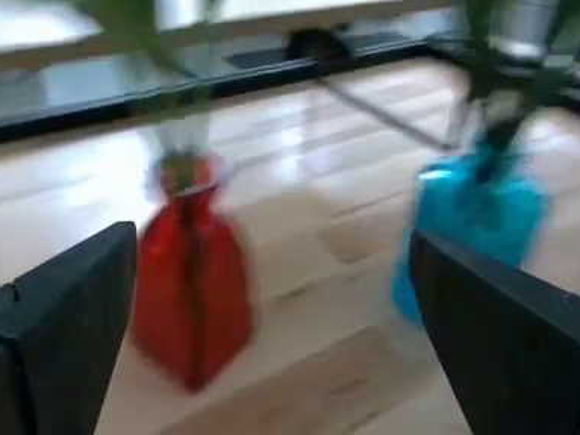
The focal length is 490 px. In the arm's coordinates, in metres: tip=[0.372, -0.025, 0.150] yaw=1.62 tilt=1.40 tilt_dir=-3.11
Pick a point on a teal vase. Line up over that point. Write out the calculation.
Teal vase: pixel (480, 226)
Going straight down, the gripper lands: below the picture
Gap right in the picture ≈ 0.122 m
Gap up in the picture ≈ 0.119 m
Picture right, in the arm's axes = (cos(yaw), sin(yaw)) = (cos(1.62), sin(1.62)) = (-0.049, 0.999)
Picture up, in the arm's axes = (-sin(yaw), cos(yaw)) = (-0.999, -0.049)
Move = gap right * picture right + gap up * picture up = 0.122 * (-0.049, 0.999) + 0.119 * (-0.999, -0.049) = (-0.125, 0.116) m
Goal = tip + move = (0.372, -0.025) + (-0.125, 0.116) = (0.247, 0.091) m
Distance to move = sqrt((-0.125)^2 + 0.116^2) = 0.171 m
Lined up before the move (within 0.02 m)? 0.171 >= 0.02, so no
